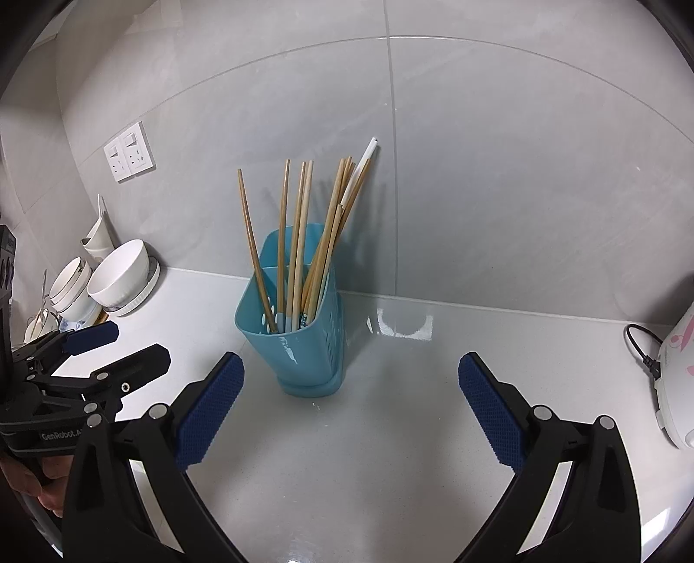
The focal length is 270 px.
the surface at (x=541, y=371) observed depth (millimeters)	269
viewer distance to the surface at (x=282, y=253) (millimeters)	263
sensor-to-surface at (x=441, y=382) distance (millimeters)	286
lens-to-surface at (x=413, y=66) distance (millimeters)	175
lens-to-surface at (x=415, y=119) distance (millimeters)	213
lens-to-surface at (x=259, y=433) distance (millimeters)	257
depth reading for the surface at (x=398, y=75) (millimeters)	185
